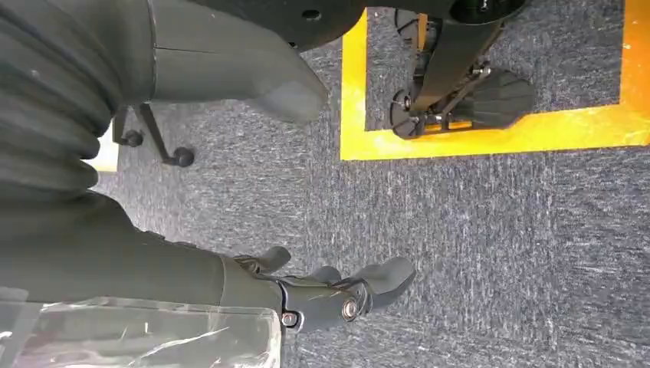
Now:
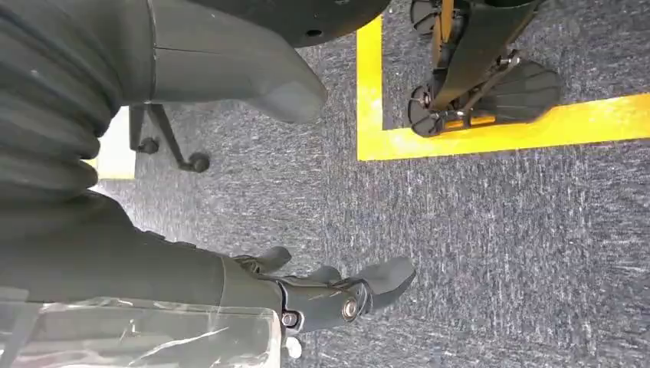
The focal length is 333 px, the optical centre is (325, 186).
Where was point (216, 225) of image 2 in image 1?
[199, 220]
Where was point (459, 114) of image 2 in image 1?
[438, 118]
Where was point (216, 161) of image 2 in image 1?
[201, 156]
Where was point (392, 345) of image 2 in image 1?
[369, 340]
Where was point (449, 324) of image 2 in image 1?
[423, 320]
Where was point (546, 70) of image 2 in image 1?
[519, 79]
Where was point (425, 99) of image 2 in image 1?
[405, 102]
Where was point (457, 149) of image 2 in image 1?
[435, 152]
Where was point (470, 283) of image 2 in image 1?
[444, 281]
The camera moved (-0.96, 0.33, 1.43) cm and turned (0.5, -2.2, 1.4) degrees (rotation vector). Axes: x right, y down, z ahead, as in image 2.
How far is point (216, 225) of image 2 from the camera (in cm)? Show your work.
Same point in image 1: (199, 220)
Lens distortion: small
Without the rotation = (199, 220) rotated by (-0.5, 2.2, -1.4) degrees = (214, 225)
Disparity in x = 214 − 216 = -2 px, too small to triangulate
Depth ≈ 103.0 cm
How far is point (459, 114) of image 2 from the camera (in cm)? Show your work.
Same point in image 1: (438, 118)
Lens distortion: small
Without the rotation = (438, 118) rotated by (-0.5, 2.2, -1.4) degrees = (451, 117)
Disparity in x = 451 − 459 = -8 px, too small to triangulate
Depth ≈ 55.2 cm
